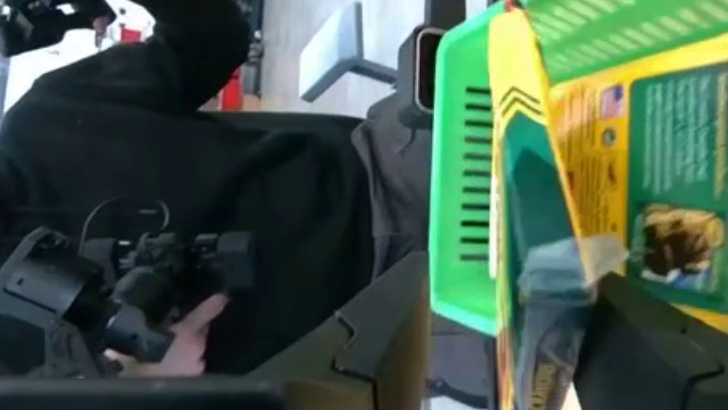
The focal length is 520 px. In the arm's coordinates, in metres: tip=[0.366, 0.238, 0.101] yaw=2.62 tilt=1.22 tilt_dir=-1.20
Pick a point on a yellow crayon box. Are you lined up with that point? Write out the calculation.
Yellow crayon box: pixel (542, 291)
Spot straight below the gripper: (676, 280)
Error right in the picture ≈ 0.032 m (measured in the arm's xy plane; from this camera angle, the point appears left of the landing spot)
Error up in the picture ≈ -0.007 m
Picture right, in the arm's axes = (cos(yaw), sin(yaw)) = (cos(2.62), sin(2.62)) = (-0.867, 0.498)
Picture up, in the arm's axes = (-sin(yaw), cos(yaw)) = (-0.498, -0.867)
Move = error right * picture right + error up * picture up = 0.032 * (-0.867, 0.498) + (-0.007) * (-0.498, -0.867) = (-0.024, 0.022) m
New position = tip + move = (0.366, 0.238) + (-0.024, 0.022) = (0.342, 0.260) m
Length of the move = sqrt((-0.024)^2 + 0.022^2) = 0.033 m
Lined up (within 0.02 m)? 0.033 >= 0.02, so no
